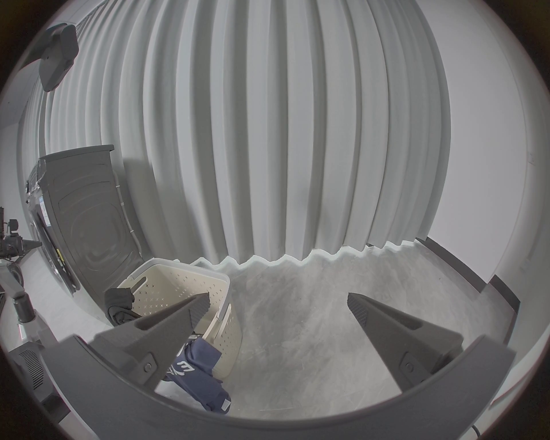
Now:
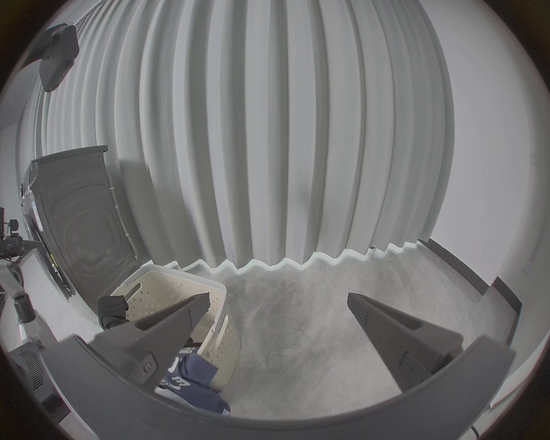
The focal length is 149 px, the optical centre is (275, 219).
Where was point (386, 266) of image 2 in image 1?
[384, 263]
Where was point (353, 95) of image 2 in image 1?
[350, 97]
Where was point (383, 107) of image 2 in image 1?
[380, 108]
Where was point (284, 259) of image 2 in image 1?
[284, 255]
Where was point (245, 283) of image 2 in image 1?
[246, 278]
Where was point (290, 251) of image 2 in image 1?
[289, 247]
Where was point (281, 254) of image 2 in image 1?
[281, 250]
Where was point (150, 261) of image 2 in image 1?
[154, 258]
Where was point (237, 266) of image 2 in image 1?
[239, 262]
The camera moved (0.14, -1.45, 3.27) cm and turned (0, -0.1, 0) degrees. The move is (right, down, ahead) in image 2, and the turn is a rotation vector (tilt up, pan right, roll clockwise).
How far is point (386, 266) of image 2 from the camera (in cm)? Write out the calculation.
Match in image 1: (384, 263)
Lens distortion: too large to triangulate
Depth ≈ 87.0 cm
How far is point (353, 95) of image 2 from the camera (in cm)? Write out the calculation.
Match in image 1: (350, 97)
Lens distortion: too large to triangulate
Depth ≈ 54.9 cm
